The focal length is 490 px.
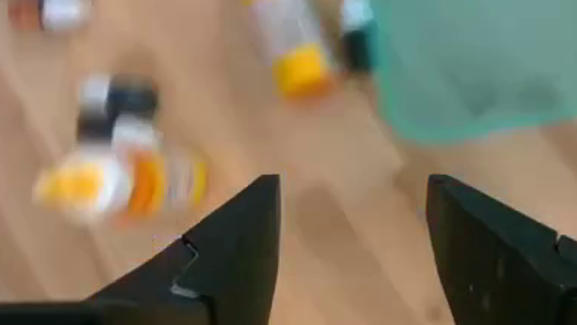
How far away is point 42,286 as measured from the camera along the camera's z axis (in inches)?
12.09

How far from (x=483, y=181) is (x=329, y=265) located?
95 mm

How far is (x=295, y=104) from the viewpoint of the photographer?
28.0 centimetres

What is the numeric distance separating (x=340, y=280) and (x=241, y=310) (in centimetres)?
21.0

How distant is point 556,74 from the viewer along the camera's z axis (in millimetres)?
252

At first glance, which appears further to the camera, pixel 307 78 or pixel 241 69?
pixel 241 69

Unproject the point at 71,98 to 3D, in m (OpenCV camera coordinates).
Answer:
(-0.134, -0.040, 0.307)

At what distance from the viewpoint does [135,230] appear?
29.7 cm

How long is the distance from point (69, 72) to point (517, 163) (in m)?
0.270

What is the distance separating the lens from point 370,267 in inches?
10.62

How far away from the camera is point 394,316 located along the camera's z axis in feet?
0.875

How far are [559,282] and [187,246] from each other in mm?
52

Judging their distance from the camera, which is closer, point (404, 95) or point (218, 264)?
point (218, 264)

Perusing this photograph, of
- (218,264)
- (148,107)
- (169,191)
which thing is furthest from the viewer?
(148,107)

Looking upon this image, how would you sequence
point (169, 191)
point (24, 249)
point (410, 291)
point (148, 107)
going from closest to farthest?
1. point (169, 191)
2. point (410, 291)
3. point (148, 107)
4. point (24, 249)

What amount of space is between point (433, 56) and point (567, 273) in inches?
8.57

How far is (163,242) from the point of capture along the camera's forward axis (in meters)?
0.294

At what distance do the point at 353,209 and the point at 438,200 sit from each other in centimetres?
16.7

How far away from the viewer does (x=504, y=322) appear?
7.7 cm

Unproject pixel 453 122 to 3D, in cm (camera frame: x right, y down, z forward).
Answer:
(9.0, -2.2, 26.2)

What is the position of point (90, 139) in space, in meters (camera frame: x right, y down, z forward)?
(-0.113, -0.014, 0.288)

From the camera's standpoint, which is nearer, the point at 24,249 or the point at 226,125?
the point at 226,125

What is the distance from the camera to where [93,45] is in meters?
0.306
